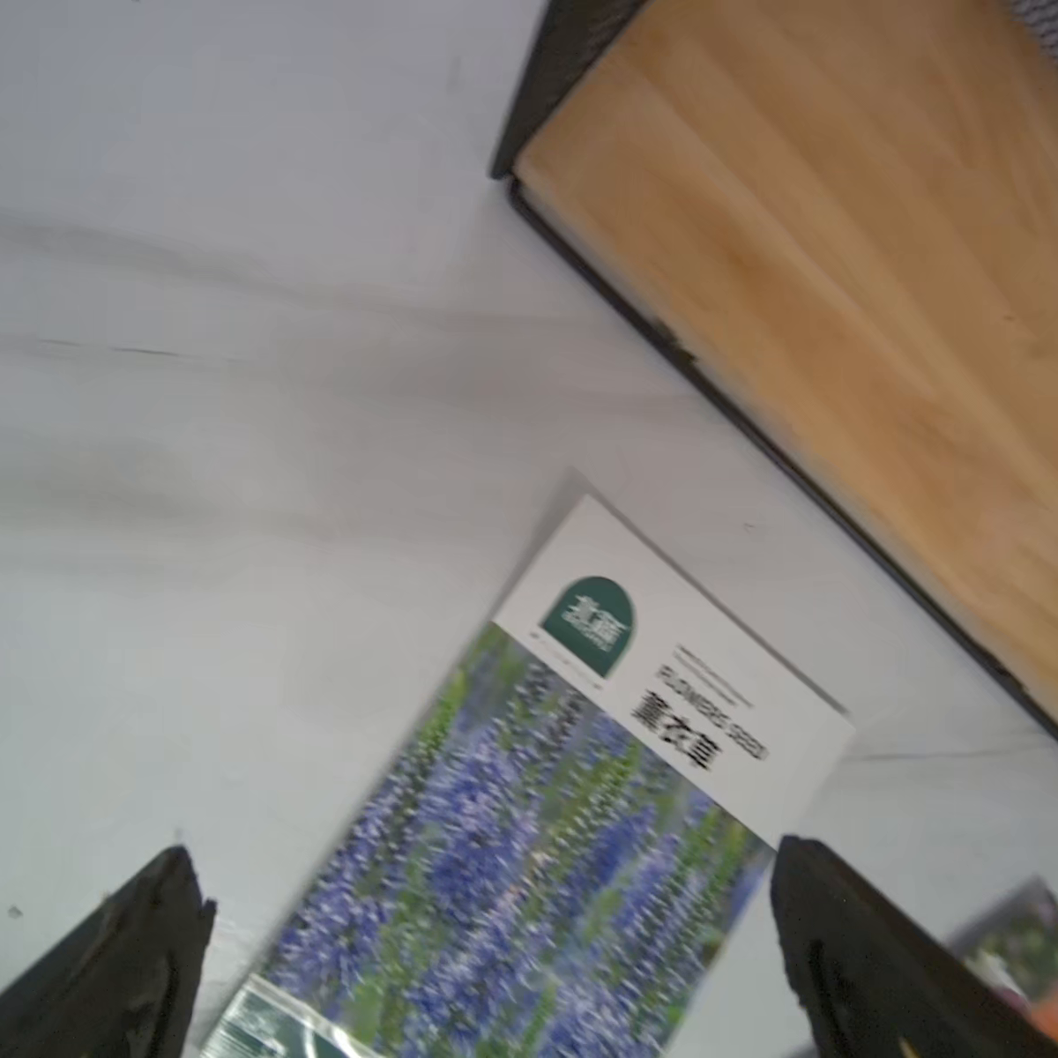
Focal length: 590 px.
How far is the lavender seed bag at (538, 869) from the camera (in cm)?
17.7
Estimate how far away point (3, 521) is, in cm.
14.4
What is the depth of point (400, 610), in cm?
16.3
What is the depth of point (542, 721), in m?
0.170
